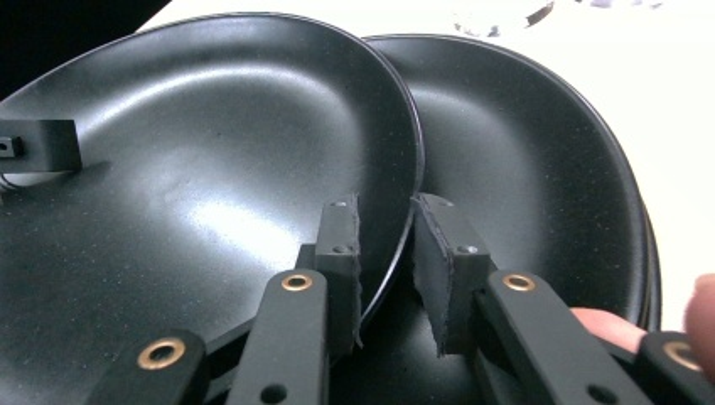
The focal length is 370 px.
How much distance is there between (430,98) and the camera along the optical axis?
0.165m

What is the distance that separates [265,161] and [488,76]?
107mm

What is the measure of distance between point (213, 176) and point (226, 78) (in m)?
0.066

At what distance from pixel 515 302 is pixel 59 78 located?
0.845 ft

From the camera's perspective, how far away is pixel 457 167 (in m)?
0.145

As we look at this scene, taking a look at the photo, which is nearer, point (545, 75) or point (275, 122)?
point (545, 75)

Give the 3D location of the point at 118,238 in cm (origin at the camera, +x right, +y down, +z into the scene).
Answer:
(-11.2, 1.7, 17.2)

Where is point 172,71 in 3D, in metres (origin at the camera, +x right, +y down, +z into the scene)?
(-0.108, -0.077, 0.215)

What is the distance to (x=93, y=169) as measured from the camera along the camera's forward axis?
198 mm

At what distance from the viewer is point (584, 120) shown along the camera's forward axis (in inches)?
4.53

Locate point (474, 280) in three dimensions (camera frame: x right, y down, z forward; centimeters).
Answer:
(2.3, 1.5, 7.1)

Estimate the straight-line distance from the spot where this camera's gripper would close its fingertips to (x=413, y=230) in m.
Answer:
0.017

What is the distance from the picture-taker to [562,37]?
0.198m

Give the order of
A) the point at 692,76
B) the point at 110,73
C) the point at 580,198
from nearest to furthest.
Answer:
the point at 580,198
the point at 692,76
the point at 110,73

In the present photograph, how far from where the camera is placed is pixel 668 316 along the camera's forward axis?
108 mm

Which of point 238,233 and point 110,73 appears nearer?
point 238,233

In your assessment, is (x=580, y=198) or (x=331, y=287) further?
(x=580, y=198)

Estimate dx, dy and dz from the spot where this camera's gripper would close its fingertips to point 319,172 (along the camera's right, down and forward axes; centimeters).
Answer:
(-2.5, -2.0, 5.4)

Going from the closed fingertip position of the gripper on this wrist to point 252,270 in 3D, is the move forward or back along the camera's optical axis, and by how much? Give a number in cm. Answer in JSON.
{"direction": "forward", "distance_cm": 2.9}

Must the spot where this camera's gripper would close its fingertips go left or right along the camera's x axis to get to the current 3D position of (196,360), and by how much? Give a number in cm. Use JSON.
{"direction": "left", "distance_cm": 3.2}

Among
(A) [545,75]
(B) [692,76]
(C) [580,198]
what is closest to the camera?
(C) [580,198]

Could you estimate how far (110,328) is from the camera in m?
0.136

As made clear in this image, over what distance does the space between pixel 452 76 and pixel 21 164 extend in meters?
0.199

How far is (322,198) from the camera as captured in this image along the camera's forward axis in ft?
0.522

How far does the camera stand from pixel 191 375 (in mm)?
50

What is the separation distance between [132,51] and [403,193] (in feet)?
0.628
